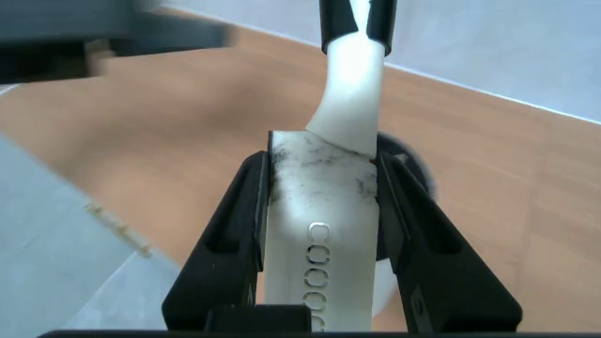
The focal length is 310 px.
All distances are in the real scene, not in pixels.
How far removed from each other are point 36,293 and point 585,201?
4.687ft

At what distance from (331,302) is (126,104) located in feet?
2.56

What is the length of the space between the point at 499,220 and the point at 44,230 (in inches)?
46.57

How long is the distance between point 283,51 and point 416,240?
2.674 feet

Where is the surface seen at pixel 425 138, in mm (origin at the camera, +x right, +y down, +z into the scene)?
(240, -55, 574)

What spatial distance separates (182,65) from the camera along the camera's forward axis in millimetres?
829

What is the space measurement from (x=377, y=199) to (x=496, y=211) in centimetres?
44.6

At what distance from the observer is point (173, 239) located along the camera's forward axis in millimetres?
484

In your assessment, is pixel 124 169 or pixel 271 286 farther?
pixel 124 169

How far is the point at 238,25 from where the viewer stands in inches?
35.99

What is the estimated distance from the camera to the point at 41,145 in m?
0.68

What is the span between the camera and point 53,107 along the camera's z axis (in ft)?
2.51

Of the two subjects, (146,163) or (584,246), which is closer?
(584,246)

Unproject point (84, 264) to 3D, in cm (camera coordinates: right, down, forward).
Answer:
(-76.4, 34.6, 108.3)

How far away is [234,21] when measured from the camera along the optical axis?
0.91 meters

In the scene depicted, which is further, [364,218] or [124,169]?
[124,169]

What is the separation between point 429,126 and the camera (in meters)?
0.59

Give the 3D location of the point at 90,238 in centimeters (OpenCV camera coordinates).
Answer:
(-73.0, 25.1, 106.8)

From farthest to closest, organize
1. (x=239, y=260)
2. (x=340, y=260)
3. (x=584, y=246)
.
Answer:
(x=584, y=246)
(x=340, y=260)
(x=239, y=260)

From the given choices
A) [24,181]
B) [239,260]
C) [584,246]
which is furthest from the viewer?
[24,181]

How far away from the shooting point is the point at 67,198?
966mm

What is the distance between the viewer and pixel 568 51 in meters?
0.51

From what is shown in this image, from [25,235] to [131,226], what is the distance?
661 millimetres
